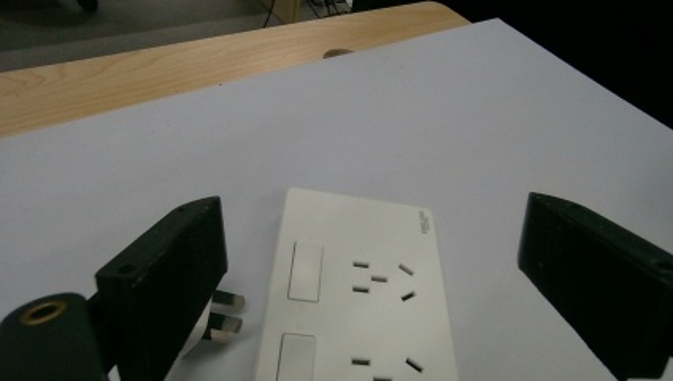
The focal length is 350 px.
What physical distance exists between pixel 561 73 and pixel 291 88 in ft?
1.073

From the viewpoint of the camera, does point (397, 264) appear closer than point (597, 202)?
Yes

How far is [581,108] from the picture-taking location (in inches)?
14.17

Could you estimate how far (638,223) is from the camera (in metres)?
0.268

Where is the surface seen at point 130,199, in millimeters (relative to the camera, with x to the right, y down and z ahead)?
(-116, 5, 194)

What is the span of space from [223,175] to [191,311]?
146 millimetres

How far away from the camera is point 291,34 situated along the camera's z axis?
0.375 m

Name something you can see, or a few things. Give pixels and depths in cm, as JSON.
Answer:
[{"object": "plug", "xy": [219, 319], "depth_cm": 14.6}]

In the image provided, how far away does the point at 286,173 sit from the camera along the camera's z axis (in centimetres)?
22.8

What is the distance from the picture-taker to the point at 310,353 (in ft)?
0.457

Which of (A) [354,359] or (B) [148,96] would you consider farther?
(B) [148,96]

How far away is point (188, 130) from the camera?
0.233m

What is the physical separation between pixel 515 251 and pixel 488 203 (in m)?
0.038

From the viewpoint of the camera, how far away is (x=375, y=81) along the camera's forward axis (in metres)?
0.313

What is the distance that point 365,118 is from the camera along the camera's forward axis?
0.279 metres

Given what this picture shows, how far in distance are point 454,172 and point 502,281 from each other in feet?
0.286

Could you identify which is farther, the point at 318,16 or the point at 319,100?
the point at 318,16

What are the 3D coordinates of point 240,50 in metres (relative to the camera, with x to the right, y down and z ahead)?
(-0.095, -0.139, 0.338)
